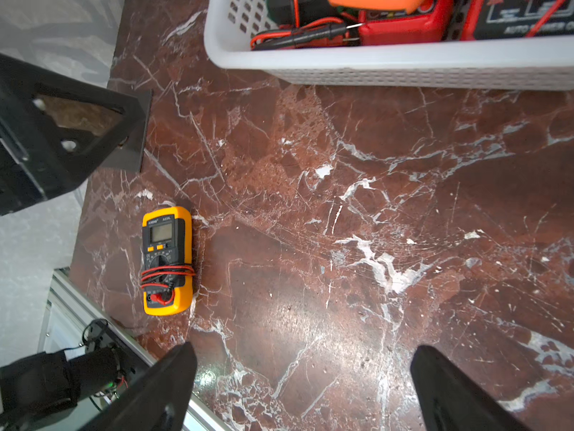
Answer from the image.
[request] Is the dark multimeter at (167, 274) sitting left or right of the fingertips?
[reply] left
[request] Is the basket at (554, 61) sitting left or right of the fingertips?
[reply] right
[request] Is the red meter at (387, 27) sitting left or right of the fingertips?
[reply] right
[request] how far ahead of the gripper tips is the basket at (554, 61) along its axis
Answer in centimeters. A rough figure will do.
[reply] about 8 cm
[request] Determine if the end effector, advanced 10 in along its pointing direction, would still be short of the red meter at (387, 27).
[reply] no
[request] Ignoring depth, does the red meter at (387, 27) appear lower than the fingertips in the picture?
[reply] no
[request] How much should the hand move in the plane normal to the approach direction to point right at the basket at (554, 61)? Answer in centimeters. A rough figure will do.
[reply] right 13 cm; up 10 cm
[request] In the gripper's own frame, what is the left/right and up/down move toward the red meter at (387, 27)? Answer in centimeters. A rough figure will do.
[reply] right 7 cm; up 13 cm
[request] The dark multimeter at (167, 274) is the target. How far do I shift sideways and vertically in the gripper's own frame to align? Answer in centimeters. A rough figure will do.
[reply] left 19 cm; down 13 cm
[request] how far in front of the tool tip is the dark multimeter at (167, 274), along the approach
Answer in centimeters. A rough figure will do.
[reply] about 21 cm
